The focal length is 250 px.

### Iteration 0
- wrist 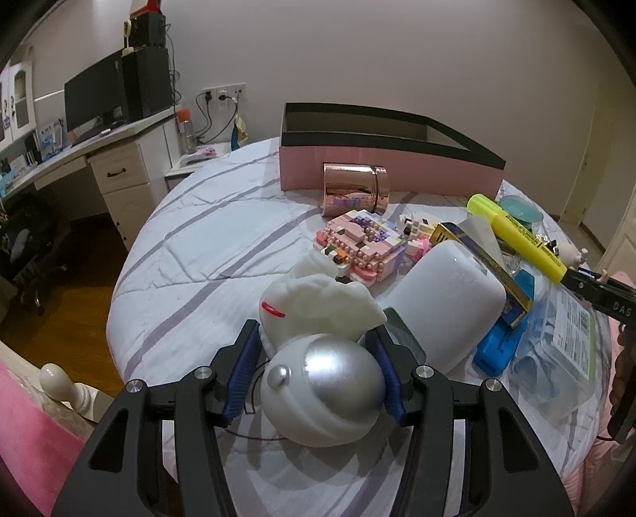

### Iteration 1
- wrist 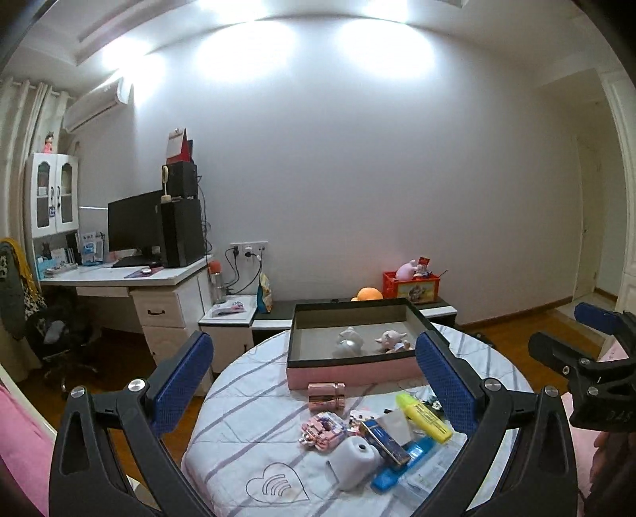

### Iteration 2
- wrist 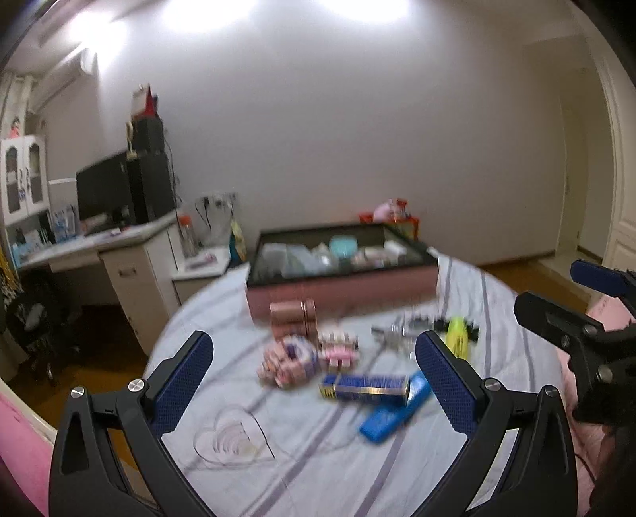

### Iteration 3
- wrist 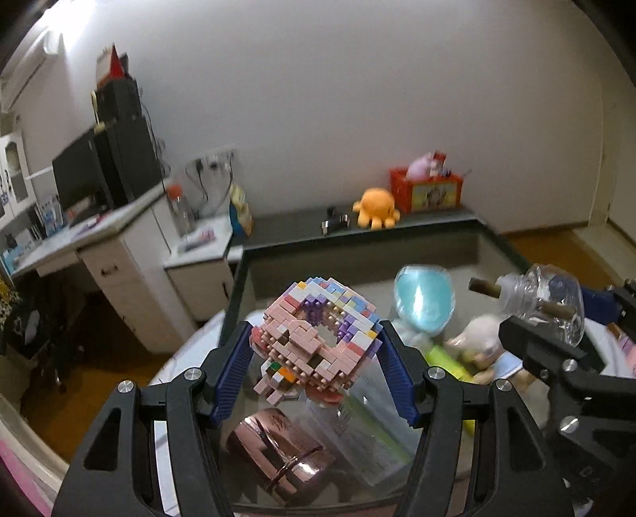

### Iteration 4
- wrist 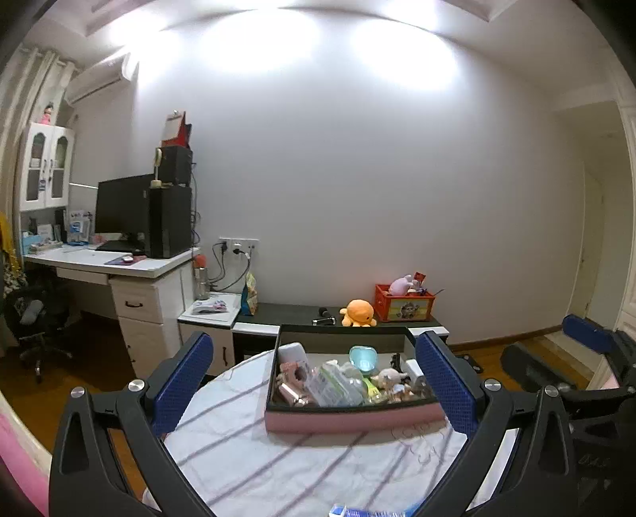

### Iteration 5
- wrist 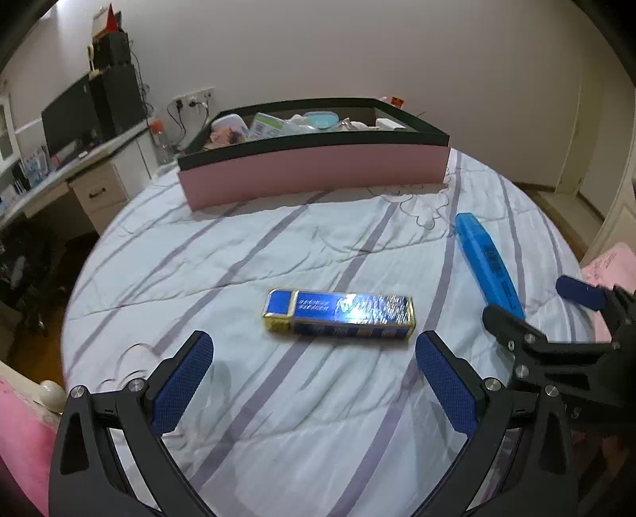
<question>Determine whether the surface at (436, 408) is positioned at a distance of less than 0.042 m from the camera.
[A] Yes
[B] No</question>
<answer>B</answer>
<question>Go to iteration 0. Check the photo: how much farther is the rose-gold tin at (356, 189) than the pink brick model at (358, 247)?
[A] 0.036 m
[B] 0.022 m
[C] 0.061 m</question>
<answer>A</answer>
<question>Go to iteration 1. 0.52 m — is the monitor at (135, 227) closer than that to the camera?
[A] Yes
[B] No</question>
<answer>B</answer>
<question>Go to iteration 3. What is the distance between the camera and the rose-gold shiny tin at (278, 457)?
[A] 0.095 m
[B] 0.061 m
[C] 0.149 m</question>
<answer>A</answer>
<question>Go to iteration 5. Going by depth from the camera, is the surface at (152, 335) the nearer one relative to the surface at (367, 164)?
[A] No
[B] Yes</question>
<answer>B</answer>
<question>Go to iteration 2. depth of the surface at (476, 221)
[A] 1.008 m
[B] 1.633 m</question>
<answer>B</answer>
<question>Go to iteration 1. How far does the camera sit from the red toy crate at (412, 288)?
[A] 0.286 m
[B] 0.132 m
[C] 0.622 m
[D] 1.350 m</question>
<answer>D</answer>
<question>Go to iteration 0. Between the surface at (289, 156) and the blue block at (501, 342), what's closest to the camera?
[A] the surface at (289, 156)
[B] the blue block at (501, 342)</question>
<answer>B</answer>
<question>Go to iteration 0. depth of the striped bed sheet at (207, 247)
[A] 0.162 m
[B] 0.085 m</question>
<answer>A</answer>
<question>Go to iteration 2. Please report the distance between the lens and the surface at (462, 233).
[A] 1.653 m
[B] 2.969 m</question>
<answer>A</answer>
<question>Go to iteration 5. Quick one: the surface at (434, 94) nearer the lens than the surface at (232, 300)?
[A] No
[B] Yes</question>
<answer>A</answer>
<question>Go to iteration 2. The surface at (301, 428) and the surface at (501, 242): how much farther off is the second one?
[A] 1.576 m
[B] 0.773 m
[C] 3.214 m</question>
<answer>A</answer>
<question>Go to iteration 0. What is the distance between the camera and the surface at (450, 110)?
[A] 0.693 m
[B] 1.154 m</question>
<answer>B</answer>
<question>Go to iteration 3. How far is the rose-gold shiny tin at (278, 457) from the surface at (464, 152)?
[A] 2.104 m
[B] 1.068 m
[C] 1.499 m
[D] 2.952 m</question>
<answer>C</answer>
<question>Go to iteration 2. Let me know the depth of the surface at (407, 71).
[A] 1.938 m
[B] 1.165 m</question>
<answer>B</answer>
